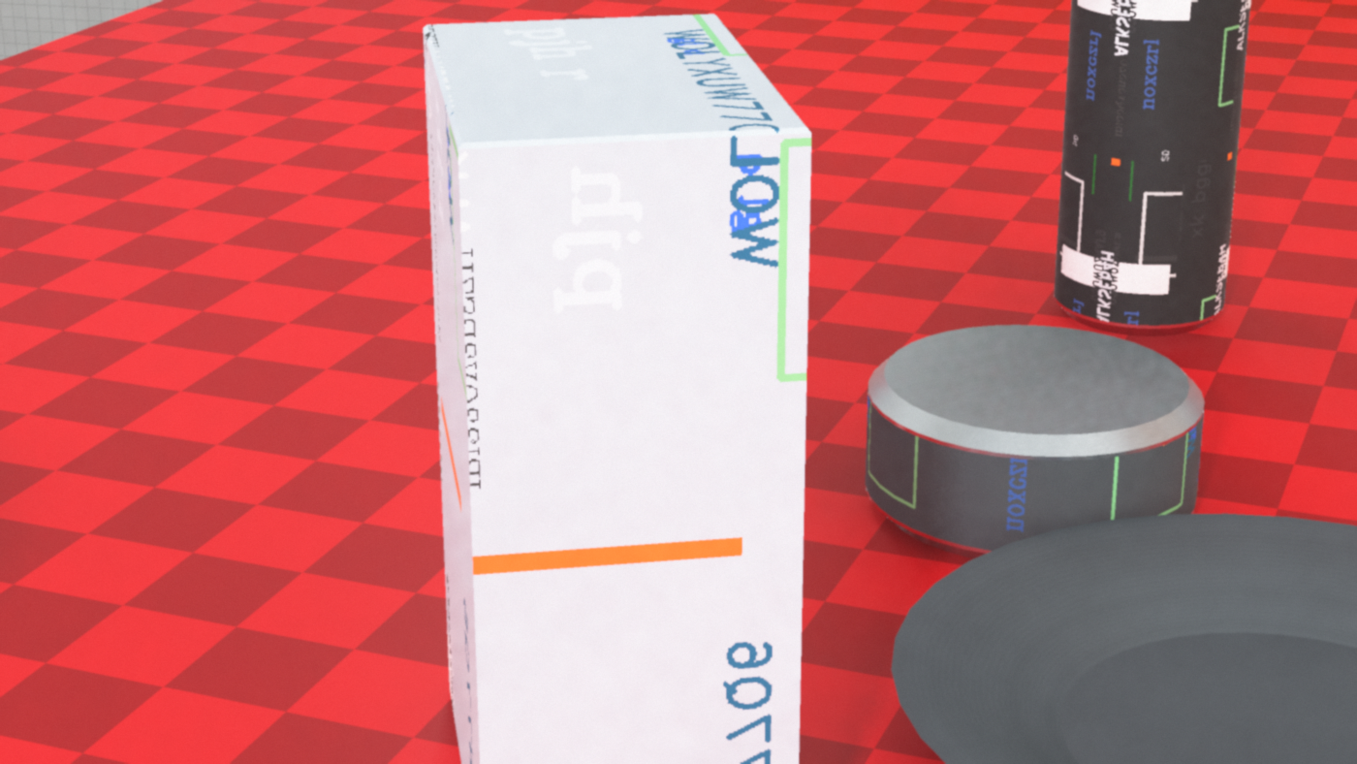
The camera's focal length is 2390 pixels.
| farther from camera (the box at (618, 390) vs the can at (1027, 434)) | The can. |
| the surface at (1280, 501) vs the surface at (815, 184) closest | The surface at (1280, 501). |
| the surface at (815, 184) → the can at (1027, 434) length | 32.8 cm. |
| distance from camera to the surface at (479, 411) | 40.9 cm. |
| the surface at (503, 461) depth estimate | 41.3 cm. |
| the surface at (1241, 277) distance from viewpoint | 78.9 cm. |
